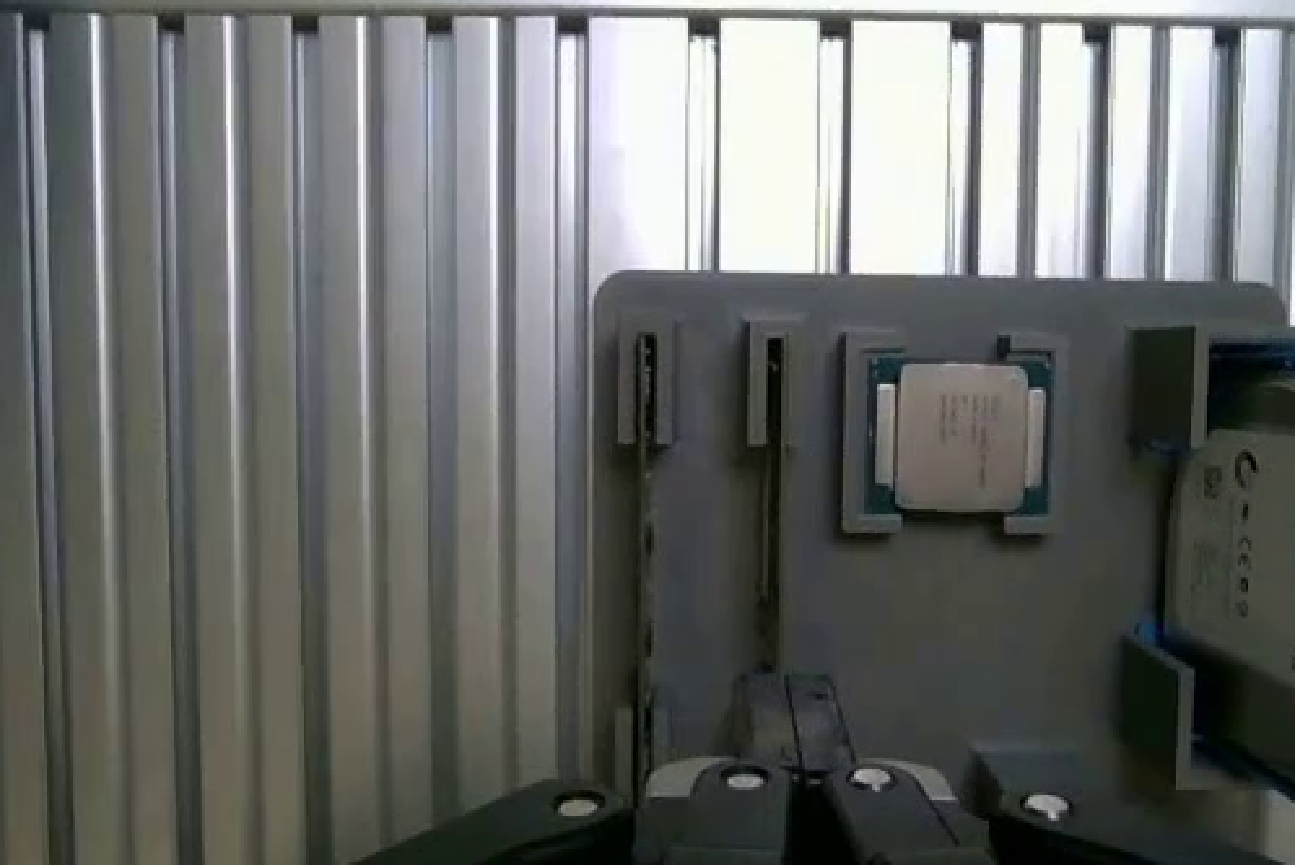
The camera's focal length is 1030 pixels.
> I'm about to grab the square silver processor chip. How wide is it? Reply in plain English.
In reality, the square silver processor chip is 3.8 cm wide.
